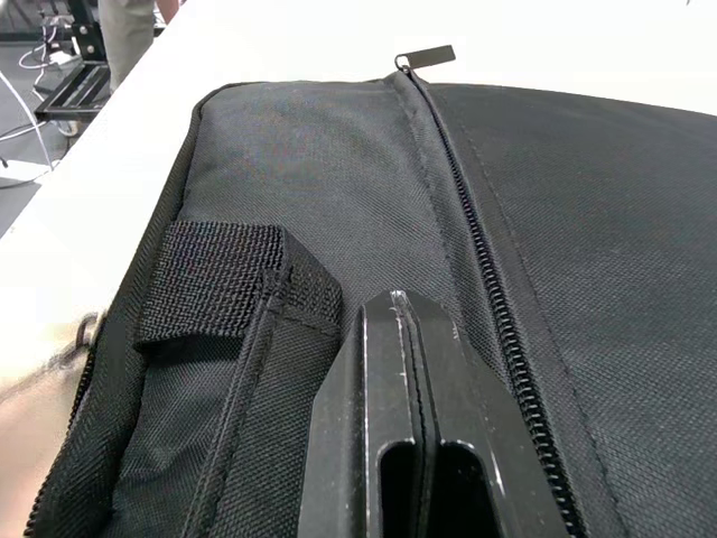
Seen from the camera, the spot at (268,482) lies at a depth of seven centimetres.
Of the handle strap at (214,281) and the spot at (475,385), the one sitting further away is the handle strap at (214,281).
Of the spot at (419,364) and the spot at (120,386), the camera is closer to the spot at (419,364).
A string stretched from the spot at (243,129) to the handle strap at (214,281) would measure eight centimetres.
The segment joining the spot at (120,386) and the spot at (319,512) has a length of six centimetres.
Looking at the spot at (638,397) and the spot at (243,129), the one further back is the spot at (243,129).
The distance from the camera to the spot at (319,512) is five centimetres.
